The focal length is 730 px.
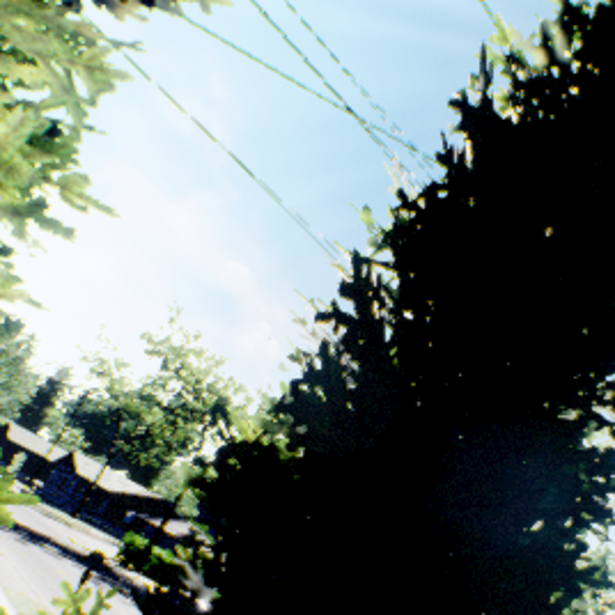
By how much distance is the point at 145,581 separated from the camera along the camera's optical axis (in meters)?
49.9

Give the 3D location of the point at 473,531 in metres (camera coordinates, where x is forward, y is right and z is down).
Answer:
(5.05, 1.23, 1.65)

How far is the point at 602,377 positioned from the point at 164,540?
72.1 meters

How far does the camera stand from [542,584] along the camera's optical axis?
527 centimetres

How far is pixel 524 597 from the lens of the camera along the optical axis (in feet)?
18.0

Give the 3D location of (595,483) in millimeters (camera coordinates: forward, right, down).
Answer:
(6235, 2644, 1617)

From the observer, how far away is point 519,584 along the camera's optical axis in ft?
20.9

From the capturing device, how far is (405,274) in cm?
715

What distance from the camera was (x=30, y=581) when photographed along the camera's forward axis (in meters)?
27.2

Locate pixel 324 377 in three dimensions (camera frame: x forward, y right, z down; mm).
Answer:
(5907, 170, 609)

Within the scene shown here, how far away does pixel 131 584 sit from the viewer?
43491 mm

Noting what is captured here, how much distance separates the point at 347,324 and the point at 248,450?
57.1 inches

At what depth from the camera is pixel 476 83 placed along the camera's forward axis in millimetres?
7089

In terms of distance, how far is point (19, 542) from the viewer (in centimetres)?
3722
